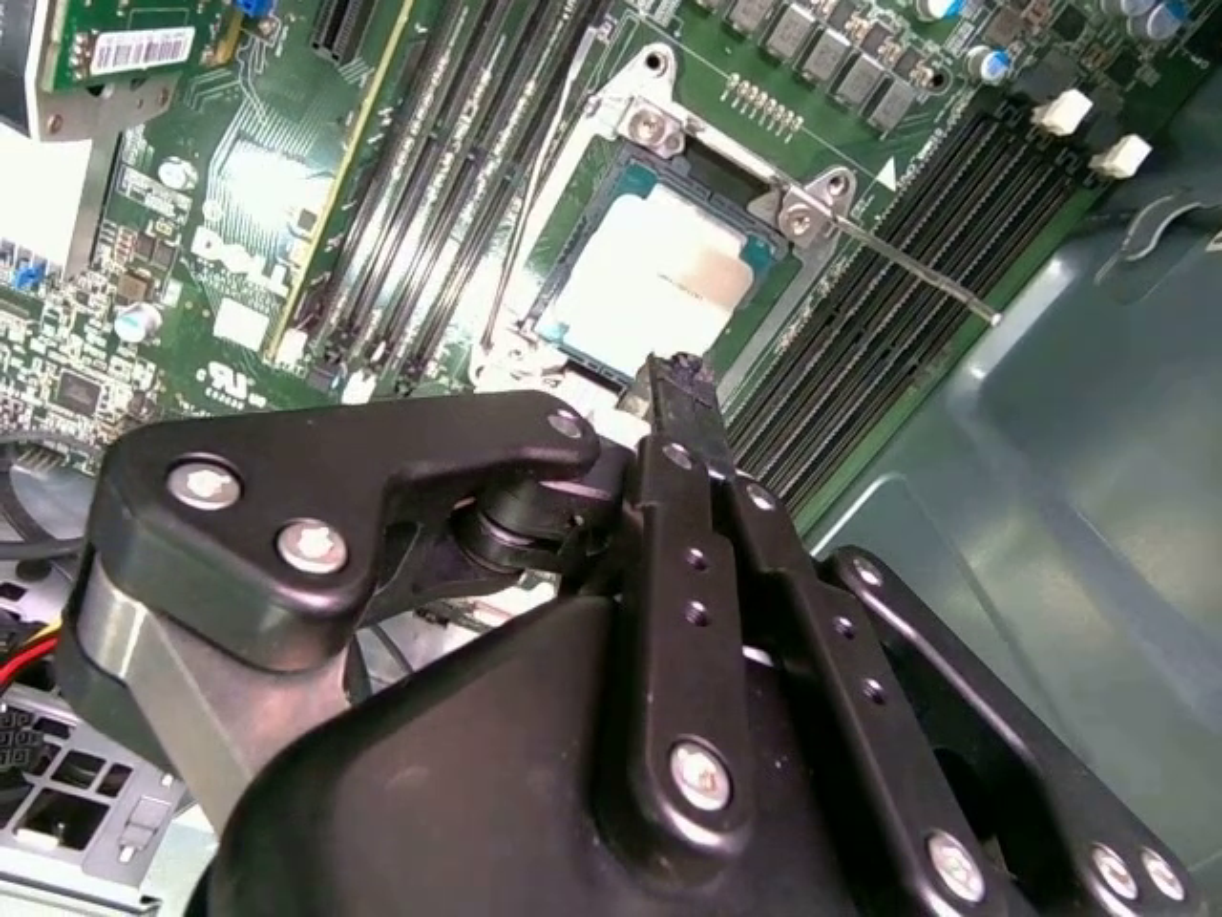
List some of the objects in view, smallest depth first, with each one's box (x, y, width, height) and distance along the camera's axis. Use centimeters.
1. green expansion card: [42, 0, 189, 92], 12.1 cm
2. green expansion card: [0, 0, 1220, 527], 16.5 cm
3. black RAM slot: [348, 2, 164, 346], 18.0 cm
4. black RAM slot: [319, 2, 151, 357], 18.3 cm
5. black RAM slot: [372, 0, 195, 353], 18.5 cm
6. black RAM slot: [731, 99, 357, 409], 19.4 cm

